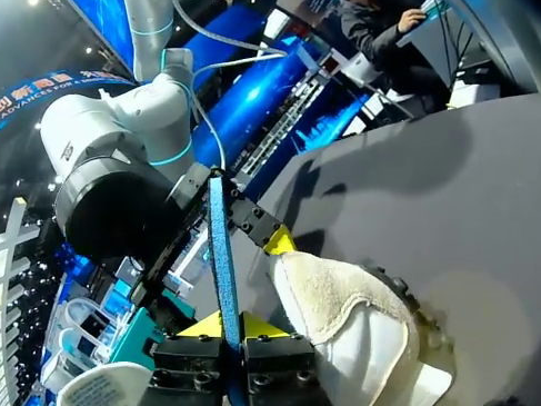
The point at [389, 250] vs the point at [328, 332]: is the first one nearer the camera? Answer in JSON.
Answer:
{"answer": false}
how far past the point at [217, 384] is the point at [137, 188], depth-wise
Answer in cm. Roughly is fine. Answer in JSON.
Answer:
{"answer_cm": 7}
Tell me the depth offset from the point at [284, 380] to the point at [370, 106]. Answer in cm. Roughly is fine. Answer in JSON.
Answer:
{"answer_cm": 222}
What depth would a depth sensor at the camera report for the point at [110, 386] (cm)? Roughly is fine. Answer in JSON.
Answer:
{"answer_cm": 8}
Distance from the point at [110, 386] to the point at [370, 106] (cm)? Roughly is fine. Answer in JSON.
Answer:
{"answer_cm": 277}
